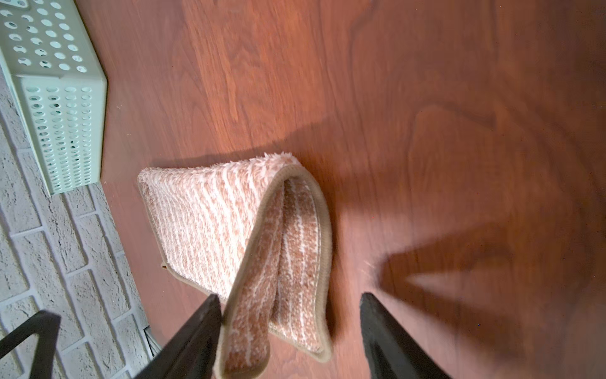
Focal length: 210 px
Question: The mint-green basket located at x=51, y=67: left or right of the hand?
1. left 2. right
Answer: 1

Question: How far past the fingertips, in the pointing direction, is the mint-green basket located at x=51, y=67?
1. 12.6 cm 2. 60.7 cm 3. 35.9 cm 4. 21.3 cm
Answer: 4

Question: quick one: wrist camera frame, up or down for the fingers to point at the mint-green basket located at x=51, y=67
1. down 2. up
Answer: 2

